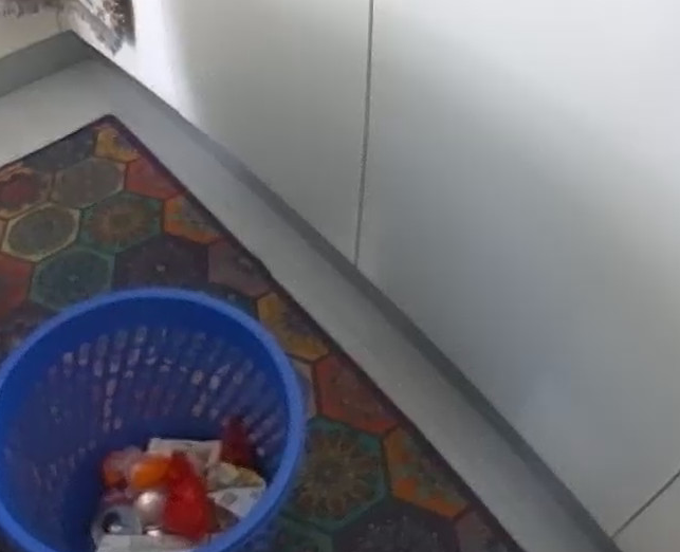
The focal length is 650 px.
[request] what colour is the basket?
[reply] blue
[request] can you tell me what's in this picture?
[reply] a plastic basket with a mix of small items inside sits on a patterned mat, next to some plain pale cabinet-like panels.
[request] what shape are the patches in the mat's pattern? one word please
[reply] hexagons
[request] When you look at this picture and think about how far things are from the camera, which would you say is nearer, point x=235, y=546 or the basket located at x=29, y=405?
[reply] point x=235, y=546
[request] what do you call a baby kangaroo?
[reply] a joey
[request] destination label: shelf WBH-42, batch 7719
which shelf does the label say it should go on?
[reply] shelf WBH-42
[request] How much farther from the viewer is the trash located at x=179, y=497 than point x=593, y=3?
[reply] 19.3 centimeters
